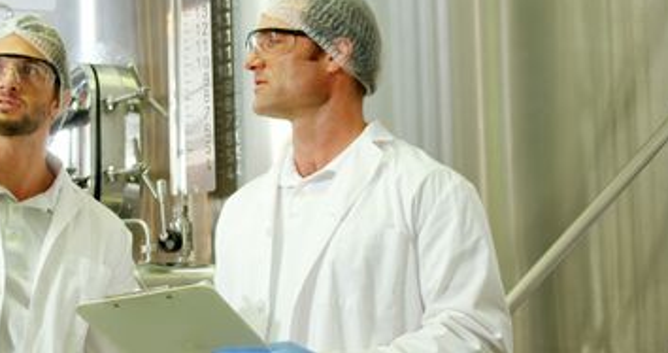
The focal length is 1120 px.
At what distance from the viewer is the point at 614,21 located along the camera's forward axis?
254 cm

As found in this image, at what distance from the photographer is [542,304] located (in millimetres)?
2422

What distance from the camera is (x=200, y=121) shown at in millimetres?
2647

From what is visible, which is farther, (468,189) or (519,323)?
(519,323)

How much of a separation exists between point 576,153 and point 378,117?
1.43 ft

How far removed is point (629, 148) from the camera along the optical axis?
2.53 metres

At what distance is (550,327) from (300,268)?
1.04 metres

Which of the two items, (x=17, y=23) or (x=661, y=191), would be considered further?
(x=661, y=191)

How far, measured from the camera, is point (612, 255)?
8.15ft

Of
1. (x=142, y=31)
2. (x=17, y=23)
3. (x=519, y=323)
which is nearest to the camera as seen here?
(x=17, y=23)

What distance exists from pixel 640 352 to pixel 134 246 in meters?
1.23

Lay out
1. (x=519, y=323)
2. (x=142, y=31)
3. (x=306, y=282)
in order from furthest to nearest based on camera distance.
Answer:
(x=142, y=31)
(x=519, y=323)
(x=306, y=282)

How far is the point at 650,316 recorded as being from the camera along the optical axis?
250 centimetres

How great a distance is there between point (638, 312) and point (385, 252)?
1169 mm

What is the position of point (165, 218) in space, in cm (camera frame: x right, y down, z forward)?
(-41, 10, 273)

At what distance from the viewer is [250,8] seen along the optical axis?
2588mm

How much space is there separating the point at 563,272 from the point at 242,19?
92 cm

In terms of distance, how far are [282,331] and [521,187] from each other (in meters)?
1.03

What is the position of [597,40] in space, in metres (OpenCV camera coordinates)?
(0.58, -0.30, 2.51)

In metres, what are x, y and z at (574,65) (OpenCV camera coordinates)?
(0.52, -0.24, 2.49)

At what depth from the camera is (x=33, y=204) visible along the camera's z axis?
1771 millimetres

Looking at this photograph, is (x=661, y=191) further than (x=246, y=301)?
Yes

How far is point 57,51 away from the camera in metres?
1.87
